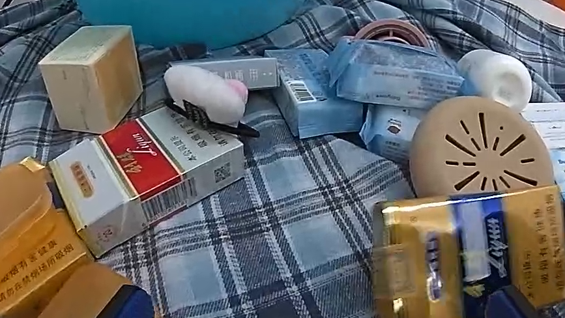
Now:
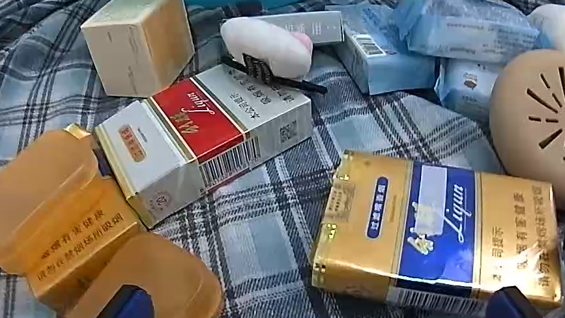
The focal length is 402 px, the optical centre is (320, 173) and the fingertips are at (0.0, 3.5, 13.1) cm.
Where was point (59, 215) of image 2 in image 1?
[17, 243]
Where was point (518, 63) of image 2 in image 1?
[439, 110]
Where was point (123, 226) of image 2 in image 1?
[73, 255]
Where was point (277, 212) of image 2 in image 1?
[210, 247]
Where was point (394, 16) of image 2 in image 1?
[328, 62]
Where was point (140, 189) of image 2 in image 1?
[88, 223]
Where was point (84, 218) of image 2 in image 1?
[39, 247]
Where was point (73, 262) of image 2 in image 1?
[30, 287]
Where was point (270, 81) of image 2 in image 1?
[207, 126]
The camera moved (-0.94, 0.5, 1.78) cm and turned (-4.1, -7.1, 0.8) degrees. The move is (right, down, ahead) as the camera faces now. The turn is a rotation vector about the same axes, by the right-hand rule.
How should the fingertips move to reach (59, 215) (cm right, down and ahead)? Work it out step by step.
Match in image 1: (17, 243)
Lens distortion: too large to triangulate
Depth: about 12.5 cm
Right of the camera: about -9.6 cm
Down from the camera: about 1.6 cm
From the fingertips = (right, down, depth) - fingertips = (-9.6, 1.6, 12.5) - (0.0, 3.5, 13.1) = (-9.6, -1.9, -0.6) cm
Is that point where the fingertips would close? no
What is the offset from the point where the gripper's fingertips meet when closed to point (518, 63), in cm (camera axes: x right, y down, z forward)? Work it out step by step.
Match in image 1: (439, 110)
Lens distortion: too large to triangulate
Depth: about 16.6 cm
Right of the camera: about 9.2 cm
Down from the camera: about -5.1 cm
From the fingertips = (right, down, depth) - fingertips = (9.2, -5.1, 16.6) - (0.0, 3.5, 13.1) = (9.2, -8.6, 3.5) cm
Is that point where the fingertips would close? no
